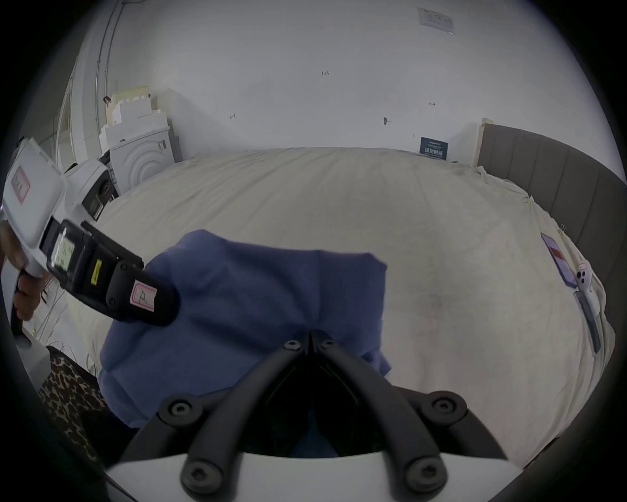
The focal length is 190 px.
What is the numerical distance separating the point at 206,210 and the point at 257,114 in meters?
1.023

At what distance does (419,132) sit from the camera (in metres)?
0.804

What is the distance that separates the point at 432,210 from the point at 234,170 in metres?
0.563

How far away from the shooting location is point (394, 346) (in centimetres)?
12.5

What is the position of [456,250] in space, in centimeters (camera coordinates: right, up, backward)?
(19.5, 0.1, -20.6)

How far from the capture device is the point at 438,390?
9.1 centimetres

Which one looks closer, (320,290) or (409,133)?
(320,290)

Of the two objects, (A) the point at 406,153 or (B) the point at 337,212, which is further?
(A) the point at 406,153

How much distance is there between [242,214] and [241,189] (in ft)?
0.415

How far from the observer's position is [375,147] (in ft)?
3.056

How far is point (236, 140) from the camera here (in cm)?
107.4

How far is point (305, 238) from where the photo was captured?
23.5 cm

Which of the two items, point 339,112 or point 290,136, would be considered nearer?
point 339,112

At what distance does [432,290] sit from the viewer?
0.163m

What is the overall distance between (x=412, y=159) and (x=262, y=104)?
93.8cm

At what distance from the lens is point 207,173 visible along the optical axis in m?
0.559

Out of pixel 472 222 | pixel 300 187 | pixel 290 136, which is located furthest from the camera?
pixel 290 136

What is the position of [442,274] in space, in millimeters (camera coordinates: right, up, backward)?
(146, -26, -178)

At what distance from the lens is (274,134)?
1.011m

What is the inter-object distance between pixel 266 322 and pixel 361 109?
1.127 meters

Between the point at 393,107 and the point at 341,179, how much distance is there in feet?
2.661

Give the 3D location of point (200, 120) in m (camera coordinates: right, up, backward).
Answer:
(-0.865, 0.998, -1.004)

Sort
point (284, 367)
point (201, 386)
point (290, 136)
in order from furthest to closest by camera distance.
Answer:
point (290, 136) > point (201, 386) > point (284, 367)
